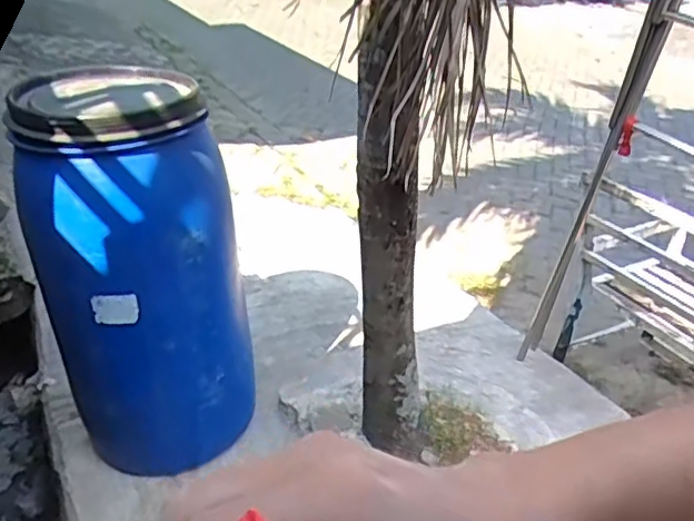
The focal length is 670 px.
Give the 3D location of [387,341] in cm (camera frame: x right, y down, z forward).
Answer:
(9.4, 18.7, 154.5)

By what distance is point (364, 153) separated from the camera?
1.285 m

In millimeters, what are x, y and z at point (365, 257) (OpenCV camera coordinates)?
(40, -6, 1454)

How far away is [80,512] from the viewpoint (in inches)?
68.22

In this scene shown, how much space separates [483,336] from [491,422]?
538 mm

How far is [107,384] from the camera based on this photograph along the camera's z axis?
1.643 m

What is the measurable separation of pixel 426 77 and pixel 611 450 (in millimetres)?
957

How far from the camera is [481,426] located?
1.839 meters

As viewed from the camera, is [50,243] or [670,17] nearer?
[50,243]

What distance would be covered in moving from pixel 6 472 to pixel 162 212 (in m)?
1.349

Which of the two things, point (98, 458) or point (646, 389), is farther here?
point (646, 389)

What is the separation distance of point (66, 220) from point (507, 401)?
4.208ft

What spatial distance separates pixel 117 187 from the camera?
4.525 feet

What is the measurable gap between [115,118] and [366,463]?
1.247 meters

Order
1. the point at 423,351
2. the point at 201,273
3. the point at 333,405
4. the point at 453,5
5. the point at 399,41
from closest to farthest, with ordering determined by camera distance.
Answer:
the point at 453,5
the point at 399,41
the point at 201,273
the point at 333,405
the point at 423,351

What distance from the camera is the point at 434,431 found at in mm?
1780

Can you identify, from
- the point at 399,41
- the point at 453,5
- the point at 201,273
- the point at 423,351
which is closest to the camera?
the point at 453,5

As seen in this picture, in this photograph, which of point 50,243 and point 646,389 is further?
point 646,389

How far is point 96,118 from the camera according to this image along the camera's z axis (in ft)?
4.323

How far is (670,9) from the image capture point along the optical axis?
1928 millimetres

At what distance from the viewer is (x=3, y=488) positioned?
2201 millimetres

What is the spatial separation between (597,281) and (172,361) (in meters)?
1.450

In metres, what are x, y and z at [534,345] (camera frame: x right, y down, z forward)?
(0.669, 0.304, 2.369)
